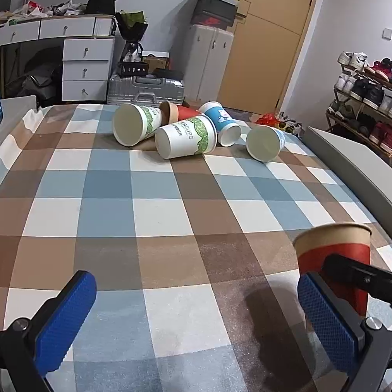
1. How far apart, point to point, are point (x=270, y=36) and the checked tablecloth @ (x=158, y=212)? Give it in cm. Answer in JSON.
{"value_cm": 237.0}
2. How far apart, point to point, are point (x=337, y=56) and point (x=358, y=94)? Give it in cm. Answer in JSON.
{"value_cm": 78.4}
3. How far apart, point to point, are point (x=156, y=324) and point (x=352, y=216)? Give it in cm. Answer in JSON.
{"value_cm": 40.1}
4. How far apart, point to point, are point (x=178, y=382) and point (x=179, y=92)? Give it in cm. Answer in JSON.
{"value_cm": 150.3}
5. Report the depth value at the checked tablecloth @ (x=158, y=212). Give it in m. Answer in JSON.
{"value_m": 0.279}
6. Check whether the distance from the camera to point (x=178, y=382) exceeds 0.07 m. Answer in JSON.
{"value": true}
